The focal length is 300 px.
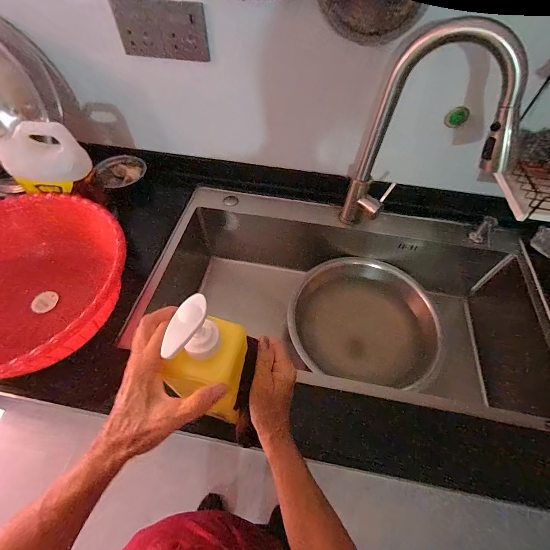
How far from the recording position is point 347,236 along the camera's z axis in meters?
0.779

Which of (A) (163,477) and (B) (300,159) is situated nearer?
(B) (300,159)

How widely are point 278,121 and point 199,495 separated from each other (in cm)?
120.4

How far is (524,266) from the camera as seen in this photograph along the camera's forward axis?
2.177 feet

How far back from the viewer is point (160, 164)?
2.346 ft

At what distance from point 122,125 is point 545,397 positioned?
108.1 centimetres

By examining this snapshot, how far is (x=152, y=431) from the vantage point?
0.246 m

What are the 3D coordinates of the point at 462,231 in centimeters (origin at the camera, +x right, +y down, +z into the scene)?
(44.6, -10.3, 71.2)

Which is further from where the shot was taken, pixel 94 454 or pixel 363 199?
pixel 363 199

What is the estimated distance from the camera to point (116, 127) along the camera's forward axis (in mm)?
746

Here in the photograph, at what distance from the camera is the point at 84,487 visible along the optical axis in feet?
0.799

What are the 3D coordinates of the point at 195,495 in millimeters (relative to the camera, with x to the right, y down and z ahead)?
(-274, 757, 1028)

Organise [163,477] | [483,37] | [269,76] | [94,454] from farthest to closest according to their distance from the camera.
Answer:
[163,477] → [269,76] → [483,37] → [94,454]

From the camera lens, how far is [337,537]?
31.2 centimetres

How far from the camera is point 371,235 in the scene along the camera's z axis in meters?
0.766

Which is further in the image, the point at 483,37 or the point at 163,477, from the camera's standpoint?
the point at 163,477

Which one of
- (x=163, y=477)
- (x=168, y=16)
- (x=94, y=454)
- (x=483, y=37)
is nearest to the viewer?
(x=94, y=454)

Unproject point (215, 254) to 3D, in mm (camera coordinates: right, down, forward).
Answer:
(-163, -57, 817)

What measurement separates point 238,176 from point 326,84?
0.928 ft

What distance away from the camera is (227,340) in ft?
0.983

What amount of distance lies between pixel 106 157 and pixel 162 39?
1.076ft

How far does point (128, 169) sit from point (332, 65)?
1.740 feet

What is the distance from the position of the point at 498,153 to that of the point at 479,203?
23.7cm
